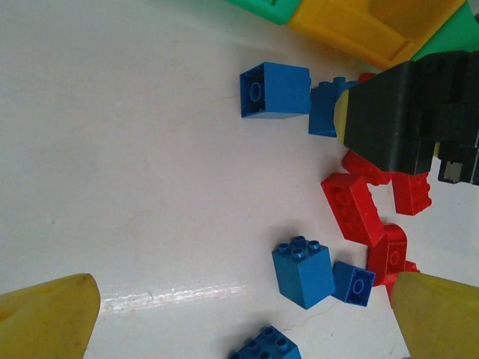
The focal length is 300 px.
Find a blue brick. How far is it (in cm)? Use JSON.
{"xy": [301, 261], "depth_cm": 21.1}
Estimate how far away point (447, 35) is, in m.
0.23
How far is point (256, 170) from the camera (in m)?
0.22
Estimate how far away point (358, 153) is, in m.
0.18
